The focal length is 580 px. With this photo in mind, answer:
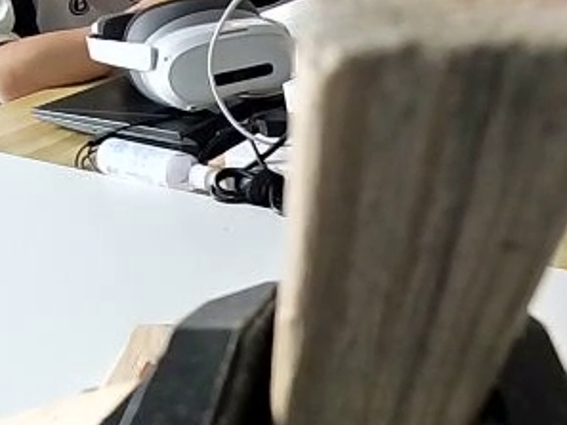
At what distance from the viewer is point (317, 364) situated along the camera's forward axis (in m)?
0.061

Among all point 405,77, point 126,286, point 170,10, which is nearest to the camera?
point 405,77

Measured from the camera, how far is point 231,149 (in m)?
0.590

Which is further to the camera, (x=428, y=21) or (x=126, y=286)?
(x=126, y=286)

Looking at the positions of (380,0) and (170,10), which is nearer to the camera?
(380,0)

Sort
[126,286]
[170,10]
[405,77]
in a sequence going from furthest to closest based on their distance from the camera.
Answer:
[170,10] → [126,286] → [405,77]

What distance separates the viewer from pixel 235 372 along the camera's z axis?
66mm

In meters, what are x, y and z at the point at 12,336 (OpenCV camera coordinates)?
(-0.173, 0.081, 0.396)

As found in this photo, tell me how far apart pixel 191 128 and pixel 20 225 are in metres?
0.198

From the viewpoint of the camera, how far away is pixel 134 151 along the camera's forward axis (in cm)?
58.0

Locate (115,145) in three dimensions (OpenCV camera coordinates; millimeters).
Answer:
(-159, -63, 592)

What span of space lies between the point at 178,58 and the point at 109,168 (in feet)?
0.429

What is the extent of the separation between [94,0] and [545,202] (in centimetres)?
117.9

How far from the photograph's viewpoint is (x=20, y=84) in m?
0.905

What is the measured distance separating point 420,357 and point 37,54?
94.6cm

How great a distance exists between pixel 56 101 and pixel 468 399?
798 millimetres

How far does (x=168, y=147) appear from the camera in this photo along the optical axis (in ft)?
2.029

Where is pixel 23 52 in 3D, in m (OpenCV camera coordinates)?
(-0.363, -0.224, 0.903)

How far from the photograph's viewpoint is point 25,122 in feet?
2.583

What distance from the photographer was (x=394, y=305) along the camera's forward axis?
0.058 m

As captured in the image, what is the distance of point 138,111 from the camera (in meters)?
0.705

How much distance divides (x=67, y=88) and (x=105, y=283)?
1.831ft
